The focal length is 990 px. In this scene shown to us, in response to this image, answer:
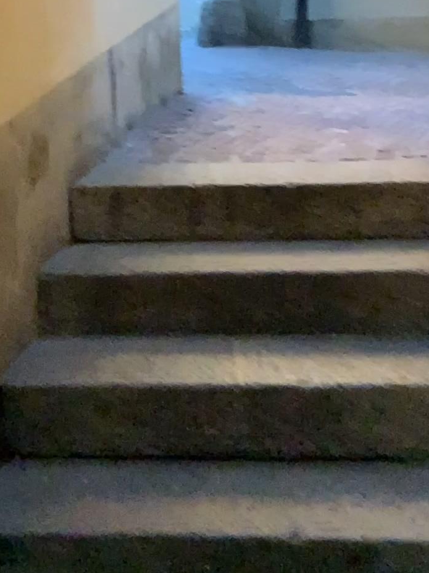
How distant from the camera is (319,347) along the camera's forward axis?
7.93 ft

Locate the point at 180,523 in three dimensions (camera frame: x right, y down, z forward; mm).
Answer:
(-69, 481, 2111)

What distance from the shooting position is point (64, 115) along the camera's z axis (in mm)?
2773

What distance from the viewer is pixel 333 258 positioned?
8.66ft

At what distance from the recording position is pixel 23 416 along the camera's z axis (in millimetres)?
2373

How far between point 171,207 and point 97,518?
3.42ft

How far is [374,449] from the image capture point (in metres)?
2.28

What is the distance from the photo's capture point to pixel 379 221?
111 inches

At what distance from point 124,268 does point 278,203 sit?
0.51 m

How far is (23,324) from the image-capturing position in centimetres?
253

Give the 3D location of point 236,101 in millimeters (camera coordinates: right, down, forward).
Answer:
(94, -801, 4224)

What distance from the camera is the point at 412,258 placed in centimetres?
264

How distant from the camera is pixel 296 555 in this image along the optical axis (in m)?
2.02

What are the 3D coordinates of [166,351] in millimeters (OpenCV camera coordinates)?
(-116, 156, 2450)
